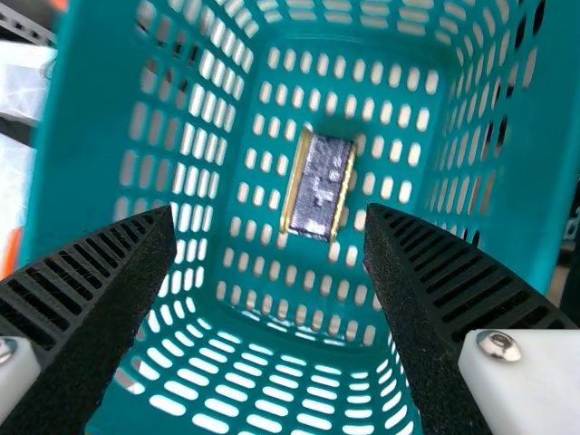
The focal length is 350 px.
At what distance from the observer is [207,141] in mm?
329

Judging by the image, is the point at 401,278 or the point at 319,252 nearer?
the point at 401,278

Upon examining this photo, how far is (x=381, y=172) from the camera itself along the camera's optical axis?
35.6 cm

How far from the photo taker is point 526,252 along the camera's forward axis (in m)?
0.152

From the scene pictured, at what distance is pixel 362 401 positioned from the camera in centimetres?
29.7

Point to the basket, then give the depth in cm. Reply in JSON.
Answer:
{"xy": [82, 136], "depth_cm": 20.9}

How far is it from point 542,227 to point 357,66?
0.873 feet

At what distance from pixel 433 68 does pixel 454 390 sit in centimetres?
34.2

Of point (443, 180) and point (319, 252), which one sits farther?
point (319, 252)

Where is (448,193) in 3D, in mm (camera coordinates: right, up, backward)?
(124, 14, -277)

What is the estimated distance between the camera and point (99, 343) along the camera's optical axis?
86mm

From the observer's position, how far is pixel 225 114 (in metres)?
0.344

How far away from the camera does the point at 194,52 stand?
0.285 metres

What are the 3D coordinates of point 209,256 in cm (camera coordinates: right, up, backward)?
(-8.7, -4.8, -38.3)

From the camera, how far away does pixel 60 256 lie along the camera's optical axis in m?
0.096

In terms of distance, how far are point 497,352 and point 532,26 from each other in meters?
0.208

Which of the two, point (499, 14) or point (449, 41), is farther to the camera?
point (449, 41)

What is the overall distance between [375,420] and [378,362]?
6.9cm
